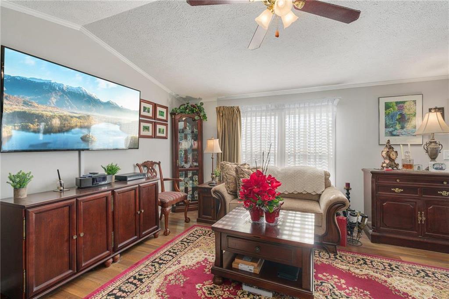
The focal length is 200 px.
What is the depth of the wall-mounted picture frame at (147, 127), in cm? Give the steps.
Endpoints: (146, 120), (146, 138)
Actual size: about 28.4 cm
Apparent size = 138 - 120 = 18 px
Distance = focal length * actual size / apparent size = 200 * 28.4 / 18 = 315.6 cm
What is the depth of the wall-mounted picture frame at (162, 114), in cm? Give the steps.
Endpoints: (161, 104), (161, 121)
Actual size: about 27.8 cm
Apparent size = 121 - 104 = 17 px
Distance = focal length * actual size / apparent size = 200 * 27.8 / 17 = 327.1 cm
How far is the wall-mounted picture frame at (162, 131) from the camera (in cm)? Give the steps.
Endpoints: (161, 122), (161, 138)
Actual size: about 28.1 cm
Apparent size = 138 - 122 = 16 px
Distance = focal length * actual size / apparent size = 200 * 28.1 / 16 = 351.2 cm
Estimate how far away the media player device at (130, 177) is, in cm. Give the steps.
Endpoints: (114, 179), (146, 175)
Actual size: about 42.3 cm
Apparent size = sqrt((146 - 114)^2 + (179 - 175)^2) = 32 px
Distance = focal length * actual size / apparent size = 200 * 42.3 / 32 = 264.4 cm
